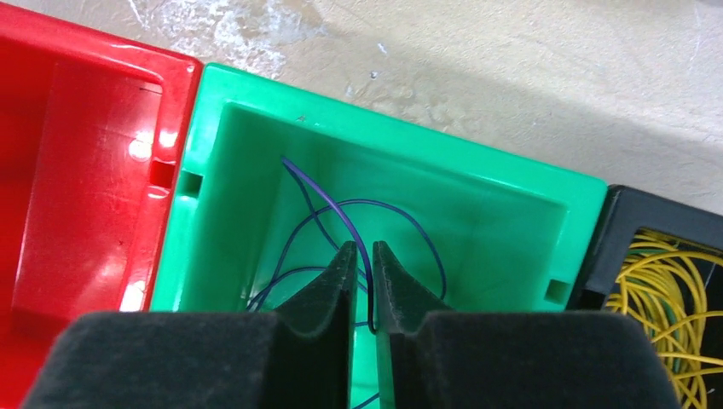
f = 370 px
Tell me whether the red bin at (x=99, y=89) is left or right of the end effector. left
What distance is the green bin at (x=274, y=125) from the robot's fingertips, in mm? ~62 mm
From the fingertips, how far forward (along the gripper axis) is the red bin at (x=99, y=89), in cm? ~7.7 cm
